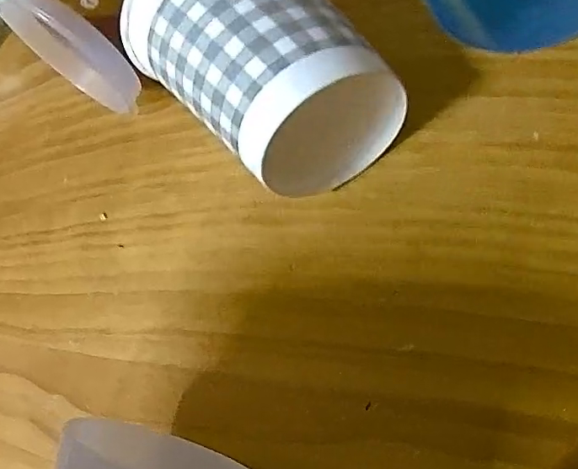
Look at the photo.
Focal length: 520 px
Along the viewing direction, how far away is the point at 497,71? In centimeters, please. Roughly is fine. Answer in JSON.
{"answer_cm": 17}
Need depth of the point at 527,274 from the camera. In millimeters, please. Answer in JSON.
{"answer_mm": 142}
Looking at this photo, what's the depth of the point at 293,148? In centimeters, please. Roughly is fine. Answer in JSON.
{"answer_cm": 15}
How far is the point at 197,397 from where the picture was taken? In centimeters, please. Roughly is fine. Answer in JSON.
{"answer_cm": 17}
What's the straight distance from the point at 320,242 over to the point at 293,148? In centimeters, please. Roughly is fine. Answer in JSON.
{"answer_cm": 4}
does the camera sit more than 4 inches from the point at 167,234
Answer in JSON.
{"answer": true}
